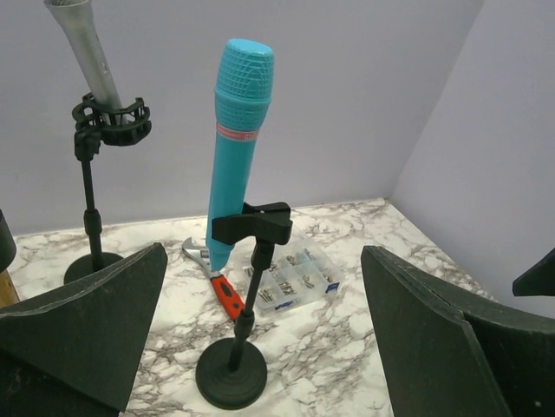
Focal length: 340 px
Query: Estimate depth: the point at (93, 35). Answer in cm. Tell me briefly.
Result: Its depth is about 42.0 cm.
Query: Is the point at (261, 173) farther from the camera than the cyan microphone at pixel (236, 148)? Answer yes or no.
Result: yes
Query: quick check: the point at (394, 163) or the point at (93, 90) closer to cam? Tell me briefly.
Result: the point at (93, 90)
